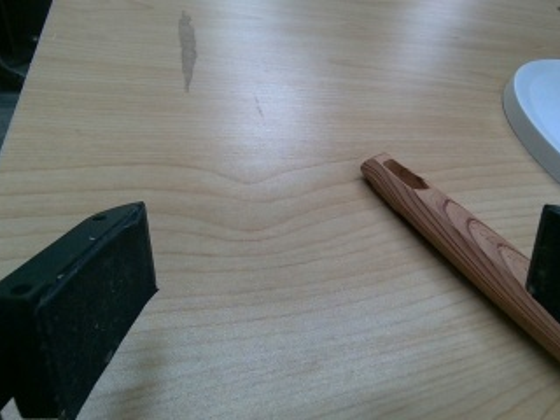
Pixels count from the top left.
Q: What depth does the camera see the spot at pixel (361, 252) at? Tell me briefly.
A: The spot at pixel (361, 252) lies at roughly 146 millimeters from the camera.
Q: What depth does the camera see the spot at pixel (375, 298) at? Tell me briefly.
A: The spot at pixel (375, 298) lies at roughly 134 millimeters from the camera.
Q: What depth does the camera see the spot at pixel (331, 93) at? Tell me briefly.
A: The spot at pixel (331, 93) lies at roughly 218 millimeters from the camera.
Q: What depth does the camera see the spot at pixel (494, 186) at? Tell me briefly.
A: The spot at pixel (494, 186) lies at roughly 188 millimeters from the camera.
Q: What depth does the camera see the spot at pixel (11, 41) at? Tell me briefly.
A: The spot at pixel (11, 41) lies at roughly 1088 millimeters from the camera.
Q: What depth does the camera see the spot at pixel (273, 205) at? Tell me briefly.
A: The spot at pixel (273, 205) lies at roughly 155 millimeters from the camera.
